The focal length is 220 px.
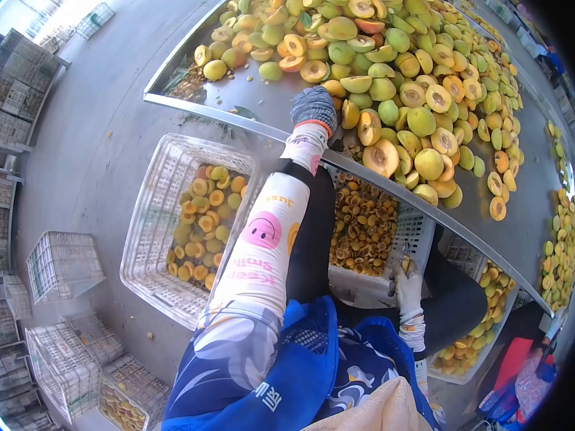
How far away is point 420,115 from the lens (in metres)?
0.332

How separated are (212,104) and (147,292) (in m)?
0.604

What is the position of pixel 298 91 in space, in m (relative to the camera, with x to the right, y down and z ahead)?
(0.034, -0.293, 0.462)

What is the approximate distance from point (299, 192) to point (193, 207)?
2.043ft

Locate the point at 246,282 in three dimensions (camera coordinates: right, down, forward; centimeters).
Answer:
(-4.0, 6.7, 20.9)

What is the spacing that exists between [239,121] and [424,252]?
1.890 feet

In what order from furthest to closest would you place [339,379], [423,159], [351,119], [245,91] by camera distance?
[245,91]
[351,119]
[423,159]
[339,379]

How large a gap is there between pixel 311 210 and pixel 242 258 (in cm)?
20.2

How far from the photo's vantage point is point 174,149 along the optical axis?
65.9 cm

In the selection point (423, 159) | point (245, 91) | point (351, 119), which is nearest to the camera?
point (423, 159)

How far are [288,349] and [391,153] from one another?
14.16 inches

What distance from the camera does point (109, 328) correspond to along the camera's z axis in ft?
2.672

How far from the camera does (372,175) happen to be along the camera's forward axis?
0.369 meters

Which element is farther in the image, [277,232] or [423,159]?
[423,159]

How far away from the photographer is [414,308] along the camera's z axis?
352 millimetres

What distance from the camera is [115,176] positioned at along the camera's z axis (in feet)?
2.996

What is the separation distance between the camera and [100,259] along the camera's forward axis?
2.872 feet

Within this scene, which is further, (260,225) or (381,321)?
(381,321)

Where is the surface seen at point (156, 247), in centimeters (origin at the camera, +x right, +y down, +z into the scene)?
(-50.3, 12.5, 73.6)

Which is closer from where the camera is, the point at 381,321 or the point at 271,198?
the point at 271,198

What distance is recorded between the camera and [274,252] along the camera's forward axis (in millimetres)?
242

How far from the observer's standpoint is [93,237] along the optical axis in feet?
2.868

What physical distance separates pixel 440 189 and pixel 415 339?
295 millimetres
